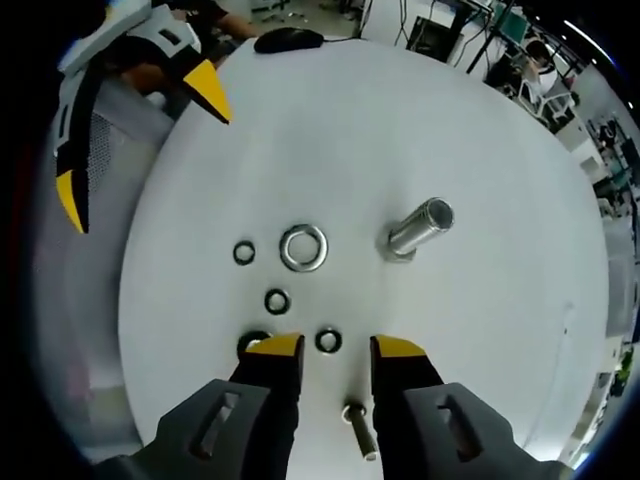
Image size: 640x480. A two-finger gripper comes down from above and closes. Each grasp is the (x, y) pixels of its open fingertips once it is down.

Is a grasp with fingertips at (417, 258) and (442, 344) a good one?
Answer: No

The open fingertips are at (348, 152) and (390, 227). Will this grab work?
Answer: No

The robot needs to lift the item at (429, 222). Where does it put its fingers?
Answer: [[395, 190], [431, 275]]

